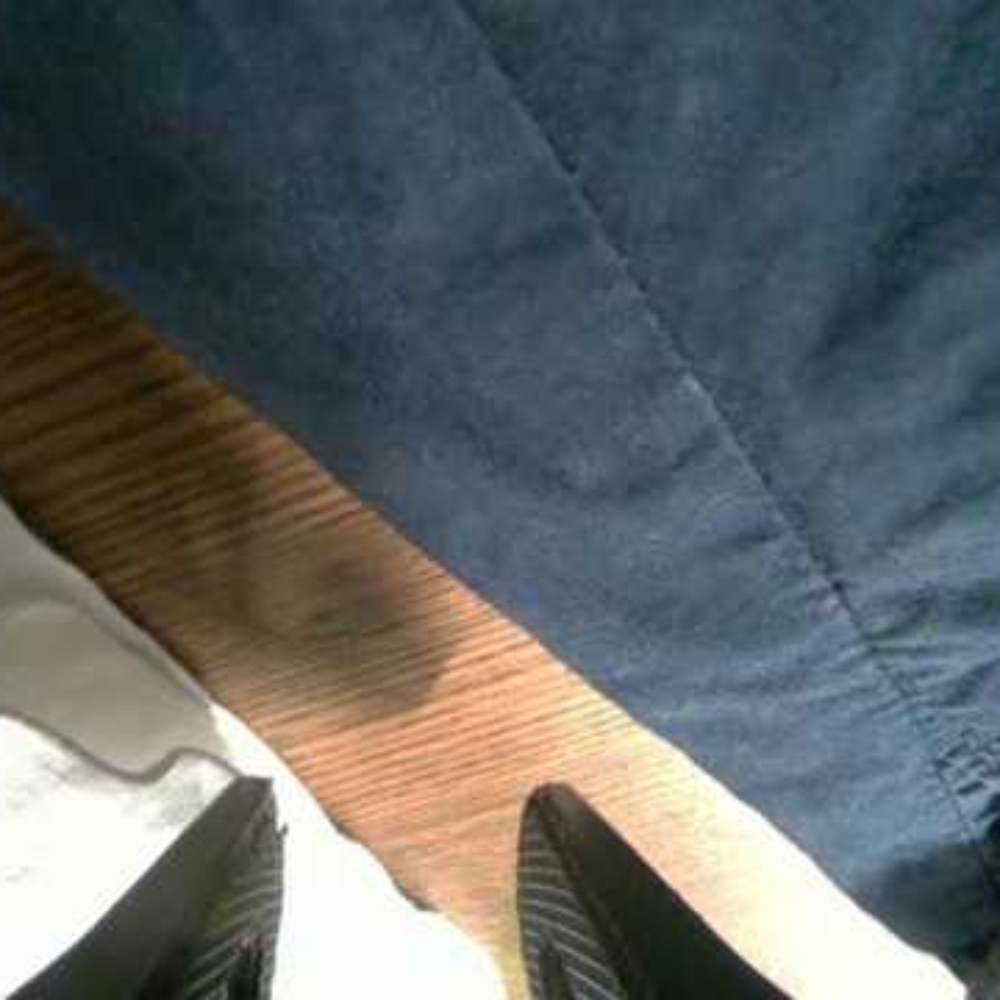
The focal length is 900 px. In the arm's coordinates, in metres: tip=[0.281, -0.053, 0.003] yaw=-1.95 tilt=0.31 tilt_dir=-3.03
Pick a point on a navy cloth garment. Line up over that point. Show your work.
Navy cloth garment: at (770, 331)
Spot straight below the gripper: (379, 718)
Gap right in the picture: about 0.027 m
Gap up in the picture: about 0.056 m
Picture right, in the arm's axes = (cos(yaw), sin(yaw)) = (cos(-1.95), sin(-1.95)) = (-0.370, -0.929)
Picture up, in the arm's axes = (-sin(yaw), cos(yaw)) = (0.929, -0.370)
Move = gap right * picture right + gap up * picture up = 0.027 * (-0.370, -0.929) + 0.056 * (0.929, -0.370) = (0.042, -0.046) m
Goal = tip + move = (0.281, -0.053) + (0.042, -0.046) = (0.323, -0.099) m
Distance to move = sqrt(0.042^2 + (-0.046)^2) = 0.062 m
Lined up to begin with (within 0.02 m)? 0.062 >= 0.02, so no
